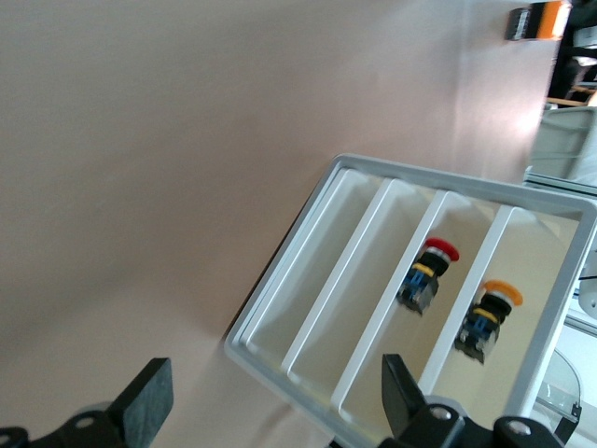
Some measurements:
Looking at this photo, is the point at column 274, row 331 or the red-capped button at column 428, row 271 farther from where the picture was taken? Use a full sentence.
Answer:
For the point at column 274, row 331 versus the red-capped button at column 428, row 271, the deeper object is the point at column 274, row 331.
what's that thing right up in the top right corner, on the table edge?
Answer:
It's a small block-like object coloured orange and black.
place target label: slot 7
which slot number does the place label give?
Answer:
The label gives slot 7.
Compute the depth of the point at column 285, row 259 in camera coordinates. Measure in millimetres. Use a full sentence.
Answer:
In camera coordinates, the point at column 285, row 259 has a depth of 431 mm.
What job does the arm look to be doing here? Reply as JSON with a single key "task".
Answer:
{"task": "sorting or picking parts from a divided tray"}
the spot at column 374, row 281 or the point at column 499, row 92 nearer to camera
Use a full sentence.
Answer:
Between the spot at column 374, row 281 and the point at column 499, row 92, the lens is nearest to the spot at column 374, row 281.
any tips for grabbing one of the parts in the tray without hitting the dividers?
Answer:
Line the fingers up with the compartment, come straight down and grip the part gently by its body.
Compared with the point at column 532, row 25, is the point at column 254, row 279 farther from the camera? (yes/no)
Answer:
No.
